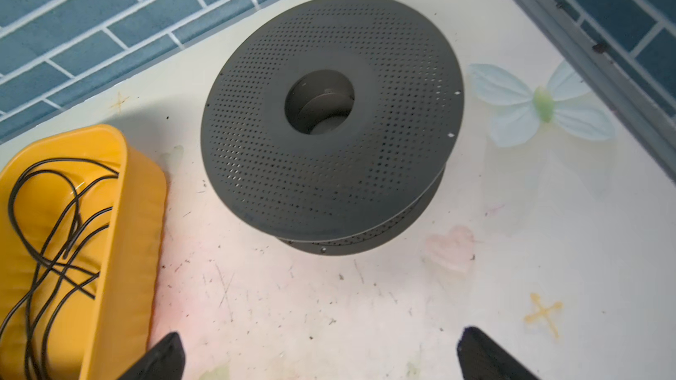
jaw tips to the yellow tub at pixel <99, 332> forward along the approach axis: 7 centimeters.
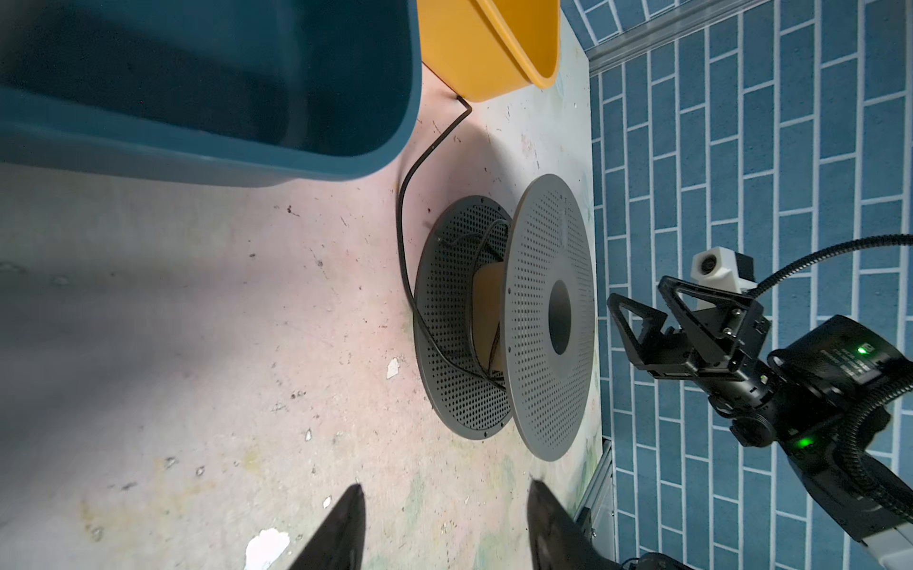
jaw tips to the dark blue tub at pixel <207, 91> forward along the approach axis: 8 centimeters.
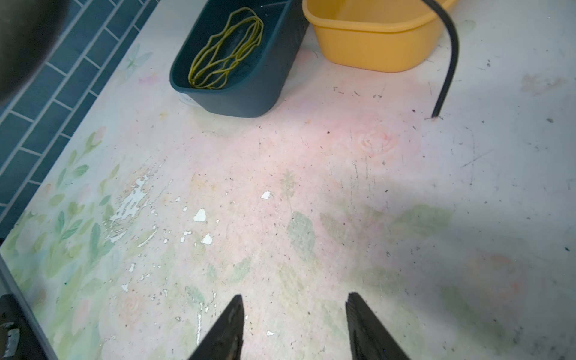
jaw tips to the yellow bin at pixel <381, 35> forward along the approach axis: 18 centimeters.
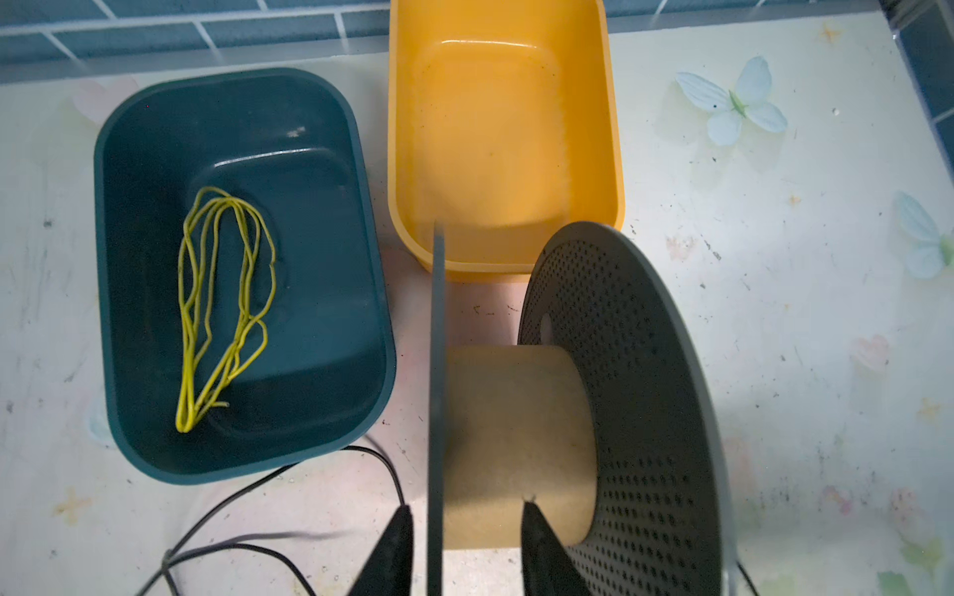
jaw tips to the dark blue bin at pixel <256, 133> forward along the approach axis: 24 centimeters.
